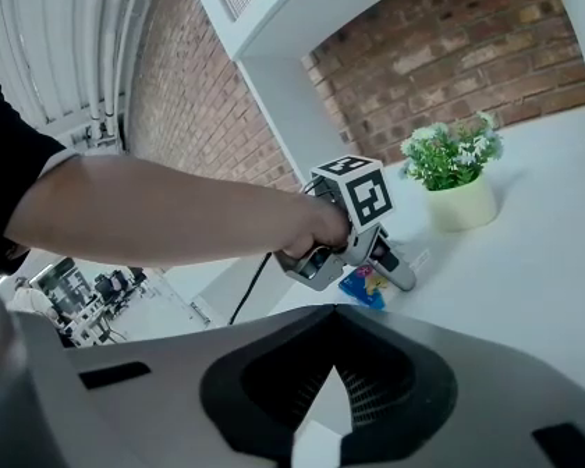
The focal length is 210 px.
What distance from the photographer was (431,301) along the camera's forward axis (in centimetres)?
22.8

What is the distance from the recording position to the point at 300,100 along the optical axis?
50.9cm

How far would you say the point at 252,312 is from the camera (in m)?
0.981

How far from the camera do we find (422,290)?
0.250 m

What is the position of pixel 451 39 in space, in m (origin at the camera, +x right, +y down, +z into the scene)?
(0.375, -0.482, 0.289)

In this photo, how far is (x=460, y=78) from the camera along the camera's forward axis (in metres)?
0.336

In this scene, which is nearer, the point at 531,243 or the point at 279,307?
the point at 531,243

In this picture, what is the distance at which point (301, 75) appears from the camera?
1.711 ft

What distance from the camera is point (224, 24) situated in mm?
341

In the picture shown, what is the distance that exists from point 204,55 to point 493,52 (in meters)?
1.240

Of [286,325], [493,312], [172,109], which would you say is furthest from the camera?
[172,109]

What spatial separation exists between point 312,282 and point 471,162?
304 mm

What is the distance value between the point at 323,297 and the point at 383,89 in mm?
587

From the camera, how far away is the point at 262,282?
1.023 meters

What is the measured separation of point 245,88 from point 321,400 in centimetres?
105.7

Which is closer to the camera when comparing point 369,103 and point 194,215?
point 194,215

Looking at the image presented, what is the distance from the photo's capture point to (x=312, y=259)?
0.243 metres

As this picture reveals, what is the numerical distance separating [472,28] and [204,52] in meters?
1.172

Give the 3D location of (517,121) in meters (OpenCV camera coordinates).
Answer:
(0.563, -0.275, 0.294)

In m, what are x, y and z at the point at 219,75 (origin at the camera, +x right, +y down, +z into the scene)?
(-0.399, -0.758, 0.873)

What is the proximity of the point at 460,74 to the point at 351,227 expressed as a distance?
0.540 metres

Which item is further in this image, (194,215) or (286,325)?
(194,215)

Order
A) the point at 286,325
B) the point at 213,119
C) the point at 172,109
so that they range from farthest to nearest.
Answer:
the point at 172,109 > the point at 213,119 > the point at 286,325
